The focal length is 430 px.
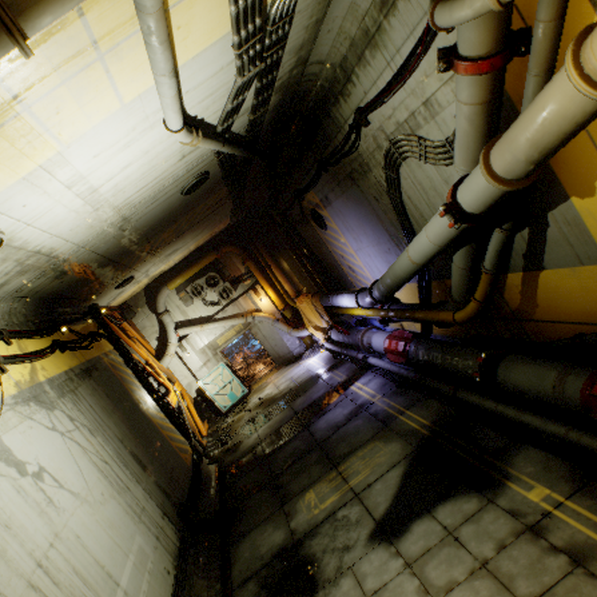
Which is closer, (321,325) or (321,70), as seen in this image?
(321,70)

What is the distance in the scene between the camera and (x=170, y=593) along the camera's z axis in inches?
272

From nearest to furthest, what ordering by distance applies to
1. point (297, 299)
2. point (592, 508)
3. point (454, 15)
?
point (454, 15) < point (592, 508) < point (297, 299)

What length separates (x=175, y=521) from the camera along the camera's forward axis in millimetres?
9088

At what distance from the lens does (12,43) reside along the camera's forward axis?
102 inches

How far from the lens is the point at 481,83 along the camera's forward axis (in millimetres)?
5146

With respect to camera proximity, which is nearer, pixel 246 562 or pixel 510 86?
pixel 510 86

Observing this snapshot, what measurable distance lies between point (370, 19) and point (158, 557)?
9753 millimetres

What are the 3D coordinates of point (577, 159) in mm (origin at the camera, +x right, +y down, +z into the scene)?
(3278, -1612, 5563)

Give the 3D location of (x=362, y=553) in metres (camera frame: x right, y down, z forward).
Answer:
(1.01, 4.10, 6.63)

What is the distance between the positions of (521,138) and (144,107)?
14.4 feet

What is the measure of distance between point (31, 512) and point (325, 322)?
45.1ft

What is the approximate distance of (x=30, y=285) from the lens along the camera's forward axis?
850 centimetres

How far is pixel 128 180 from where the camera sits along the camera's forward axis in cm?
737

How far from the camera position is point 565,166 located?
18.9 ft

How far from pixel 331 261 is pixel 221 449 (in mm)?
8169

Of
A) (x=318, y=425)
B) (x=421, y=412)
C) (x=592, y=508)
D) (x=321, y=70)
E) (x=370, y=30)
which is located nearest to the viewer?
(x=592, y=508)

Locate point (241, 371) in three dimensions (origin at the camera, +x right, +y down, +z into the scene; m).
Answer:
(-3.60, 4.58, 25.72)

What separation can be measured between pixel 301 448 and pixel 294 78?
28.9 ft

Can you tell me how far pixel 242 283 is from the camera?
2113 centimetres

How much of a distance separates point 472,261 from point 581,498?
3760 millimetres

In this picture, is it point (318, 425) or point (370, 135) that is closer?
point (370, 135)

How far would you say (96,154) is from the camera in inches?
227
